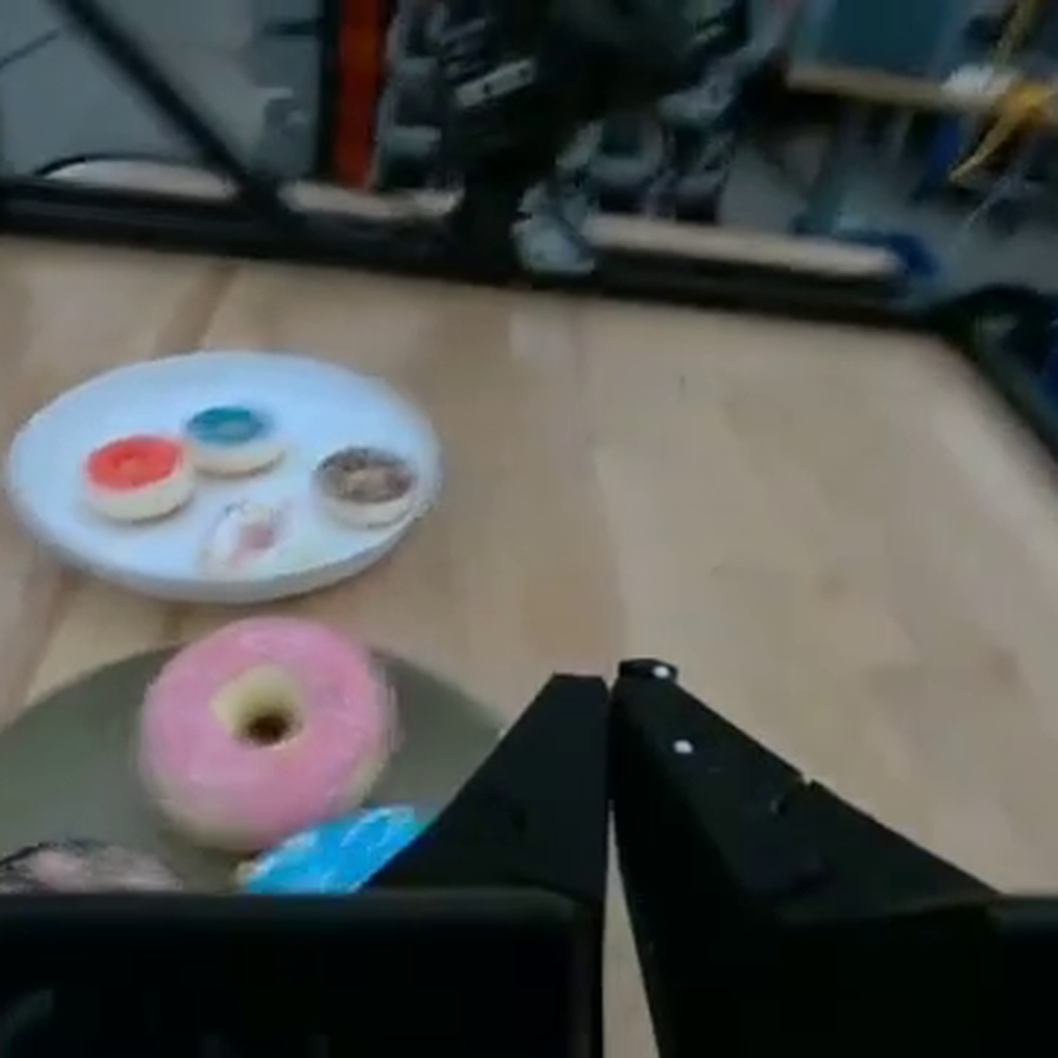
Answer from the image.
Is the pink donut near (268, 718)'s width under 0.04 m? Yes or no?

no

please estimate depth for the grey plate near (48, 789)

Depth: 30.8 cm.

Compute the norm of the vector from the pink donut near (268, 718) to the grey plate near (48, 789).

Roughly 7.3 cm.

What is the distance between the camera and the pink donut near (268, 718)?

32.3 cm.

